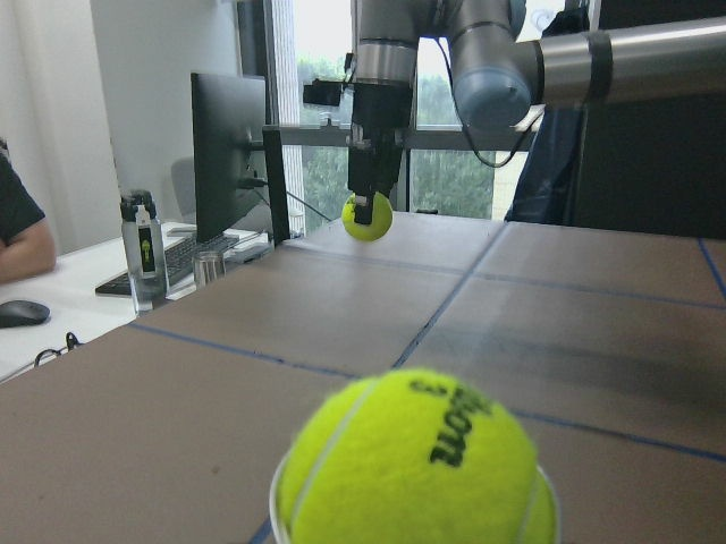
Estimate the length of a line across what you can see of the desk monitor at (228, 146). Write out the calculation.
Physical size ≈ 30.9 cm
Edges: (228, 76), (228, 227)
Apparent size = 227 − 76 = 151 px
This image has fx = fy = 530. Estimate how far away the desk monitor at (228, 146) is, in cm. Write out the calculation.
Depth = focal length × physical size ÷ apparent size = 530 × 30.9 ÷ 151 = 108.5 cm
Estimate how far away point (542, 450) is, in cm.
48.6
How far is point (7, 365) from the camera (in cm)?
84.1
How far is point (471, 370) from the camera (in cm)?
62.4
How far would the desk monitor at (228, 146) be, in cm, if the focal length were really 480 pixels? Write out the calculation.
Depth = focal length × physical size ÷ apparent size = 480 × 30.9 ÷ 151 = 98.2 cm
